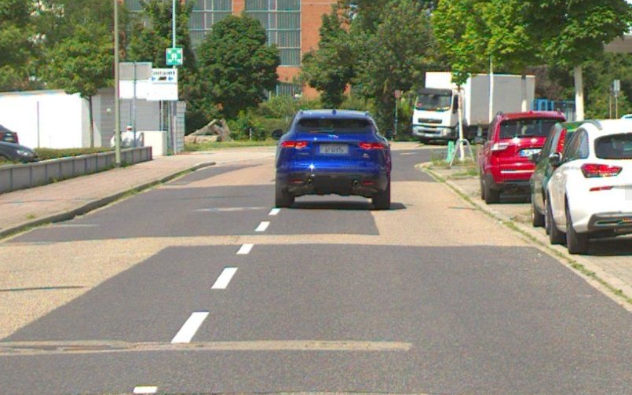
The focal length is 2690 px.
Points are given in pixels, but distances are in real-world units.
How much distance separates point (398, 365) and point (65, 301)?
6651mm

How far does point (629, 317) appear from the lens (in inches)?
801

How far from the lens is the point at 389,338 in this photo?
18096mm

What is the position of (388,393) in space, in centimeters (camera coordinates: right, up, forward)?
(39, -105, 1457)

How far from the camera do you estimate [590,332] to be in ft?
61.6

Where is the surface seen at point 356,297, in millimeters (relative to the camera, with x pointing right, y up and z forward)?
(328, -811, 22048)

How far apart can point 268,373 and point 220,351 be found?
143 cm

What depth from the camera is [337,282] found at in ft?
79.3

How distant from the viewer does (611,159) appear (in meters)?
29.2

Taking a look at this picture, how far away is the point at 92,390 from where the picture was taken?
48.0ft

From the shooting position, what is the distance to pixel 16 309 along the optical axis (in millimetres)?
21413

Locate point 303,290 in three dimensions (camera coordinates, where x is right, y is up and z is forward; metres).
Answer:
(-0.11, -0.79, 23.04)

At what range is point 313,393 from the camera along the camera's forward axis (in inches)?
571

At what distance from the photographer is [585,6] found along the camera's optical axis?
39543 millimetres

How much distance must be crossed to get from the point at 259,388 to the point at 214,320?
5199 millimetres
